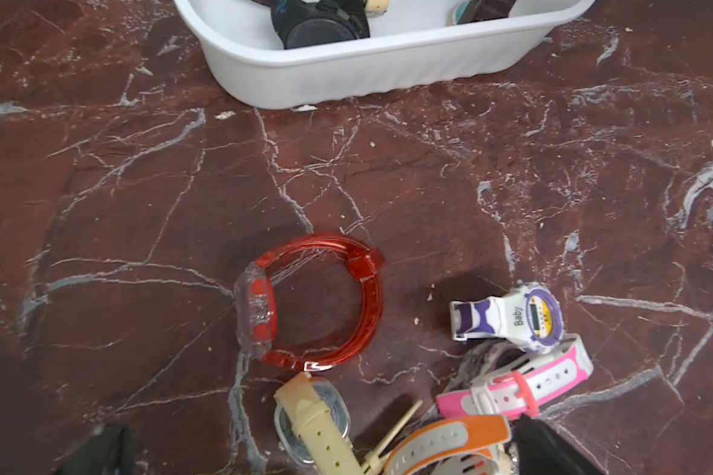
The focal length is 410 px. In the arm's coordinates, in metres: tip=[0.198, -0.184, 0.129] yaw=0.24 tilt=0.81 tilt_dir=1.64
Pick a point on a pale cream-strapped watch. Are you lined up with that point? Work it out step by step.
Pale cream-strapped watch: pixel (321, 426)
Going straight down, the gripper lands at: (284, 398)
Error right in the picture ≈ 0.014 m
Error up in the picture ≈ -0.010 m
Picture right, in the arm's axes = (cos(yaw), sin(yaw)) = (cos(0.24), sin(0.24)) = (0.971, 0.238)
Picture up, in the arm's axes = (-sin(yaw), cos(yaw)) = (-0.238, 0.971)
Move = error right × picture right + error up × picture up = 0.014 × (0.971, 0.238) + (-0.010) × (-0.238, 0.971) = (0.016, -0.006) m
Goal = tip + move = (0.198, -0.184) + (0.016, -0.006) = (0.214, -0.190) m
Length of the move = √(0.016² + (-0.006)²) = 0.017 m
Lined up (within 0.02 m)? 0.017 < 0.02, so yes
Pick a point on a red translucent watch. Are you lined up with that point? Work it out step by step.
Red translucent watch: pixel (315, 307)
Going straight down, the gripper lands at: (284, 398)
Error right in the picture ≈ 0.016 m
Error up in the picture ≈ 0.041 m
Picture right, in the arm's axes = (cos(yaw), sin(yaw)) = (cos(0.24), sin(0.24)) = (0.971, 0.238)
Picture up, in the arm's axes = (-sin(yaw), cos(yaw)) = (-0.238, 0.971)
Move = error right × picture right + error up × picture up = 0.016 × (0.971, 0.238) + 0.041 × (-0.238, 0.971) = (0.006, 0.044) m
Goal = tip + move = (0.198, -0.184) + (0.006, 0.044) = (0.204, -0.140) m
Length of the move = √(0.006² + 0.044²) = 0.044 m
Lined up (within 0.02 m)? 0.044 ≥ 0.02, so no
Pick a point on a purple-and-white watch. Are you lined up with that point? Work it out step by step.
Purple-and-white watch: pixel (522, 315)
Going straight down, the gripper lands at: (284, 398)
Error right in the picture ≈ 0.113 m
Error up in the picture ≈ 0.034 m
Picture right, in the arm's axes = (cos(yaw), sin(yaw)) = (cos(0.24), sin(0.24)) = (0.971, 0.238)
Picture up, in the arm's axes = (-sin(yaw), cos(yaw)) = (-0.238, 0.971)
Move = error right × picture right + error up × picture up = 0.113 × (0.971, 0.238) + 0.034 × (-0.238, 0.971) = (0.102, 0.060) m
Goal = tip + move = (0.198, -0.184) + (0.102, 0.060) = (0.300, -0.124) m
Length of the move = √(0.102² + 0.060²) = 0.118 m
Lined up (within 0.02 m)? 0.118 ≥ 0.02, so no
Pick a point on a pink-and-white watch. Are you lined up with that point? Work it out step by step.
Pink-and-white watch: pixel (522, 381)
Going straight down, the gripper lands at: (284, 398)
Error right in the picture ≈ 0.108 m
Error up in the picture ≈ 0.007 m
Picture right, in the arm's axes = (cos(yaw), sin(yaw)) = (cos(0.24), sin(0.24)) = (0.971, 0.238)
Picture up, in the arm's axes = (-sin(yaw), cos(yaw)) = (-0.238, 0.971)
Move = error right × picture right + error up × picture up = 0.108 × (0.971, 0.238) + 0.007 × (-0.238, 0.971) = (0.103, 0.033) m
Goal = tip + move = (0.198, -0.184) + (0.103, 0.033) = (0.301, -0.151) m
Length of the move = √(0.103² + 0.033²) = 0.108 m
Lined up (within 0.02 m)? 0.108 ≥ 0.02, so no
